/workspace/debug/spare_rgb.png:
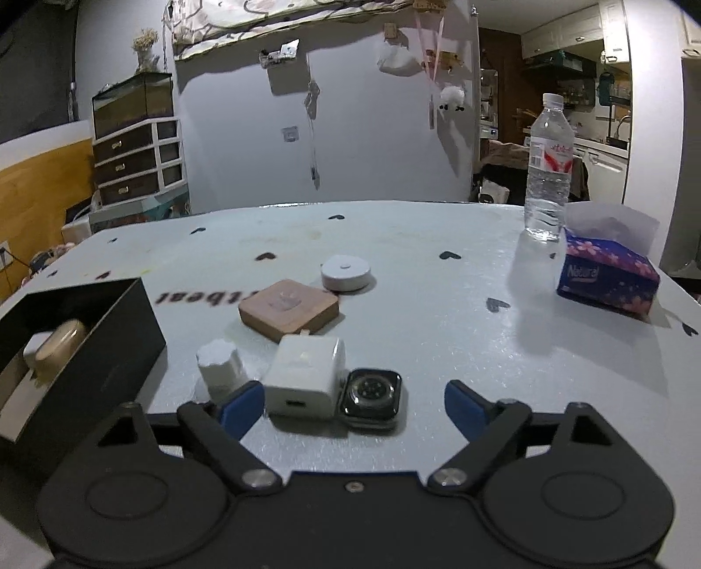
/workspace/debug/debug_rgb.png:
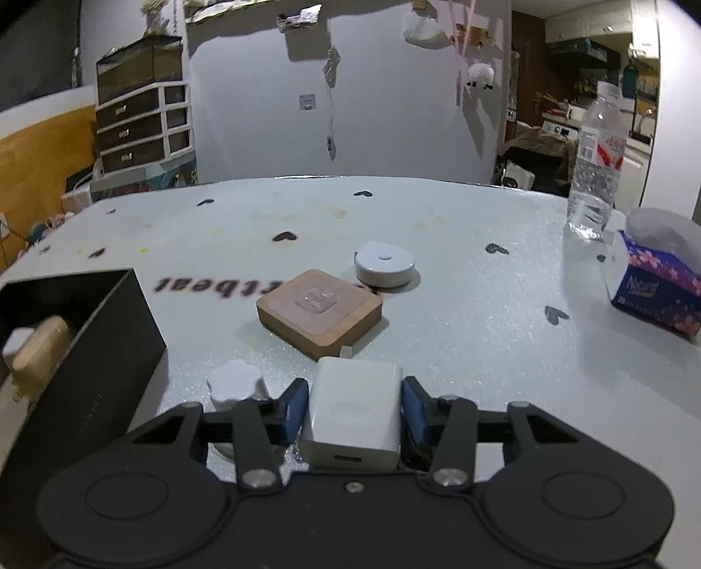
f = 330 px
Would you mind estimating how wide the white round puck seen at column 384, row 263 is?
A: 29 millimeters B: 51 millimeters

B

